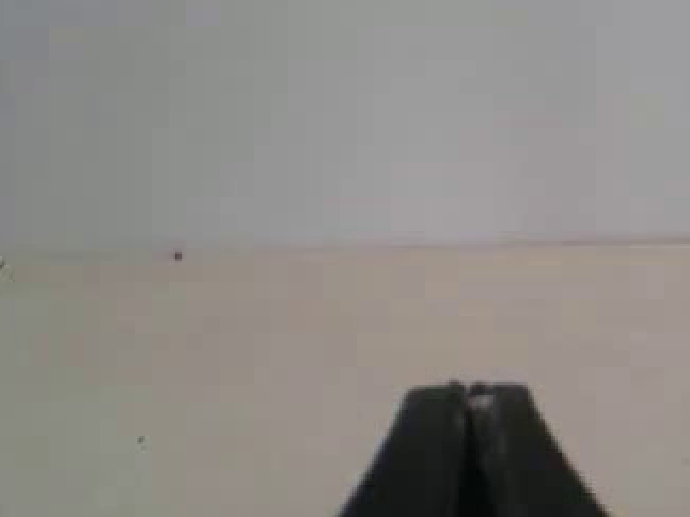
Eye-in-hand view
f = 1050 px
Prompt: how far away is pixel <522, 458> from the camera in this shot
(Unit: centimeters) Leave out the unit.
Response: 9.7

Prompt: how far away is pixel <231, 201> from the camera in this shot
(Unit: centimeters) Leave out the unit.
Response: 72.9

Prompt: how far away is pixel <231, 413> from the camera in this shot
(Unit: centimeters) Leave out the unit.
Response: 58.6

